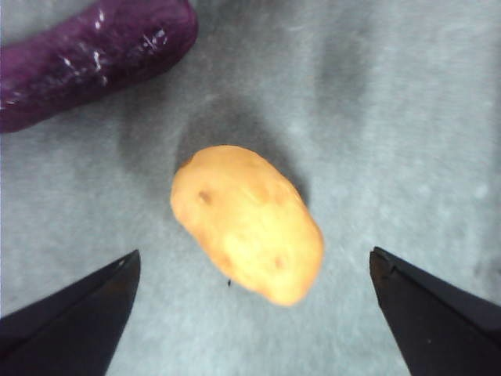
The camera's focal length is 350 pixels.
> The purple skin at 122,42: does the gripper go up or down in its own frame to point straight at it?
up
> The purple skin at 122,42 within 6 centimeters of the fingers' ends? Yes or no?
no
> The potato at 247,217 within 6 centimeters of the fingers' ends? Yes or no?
yes
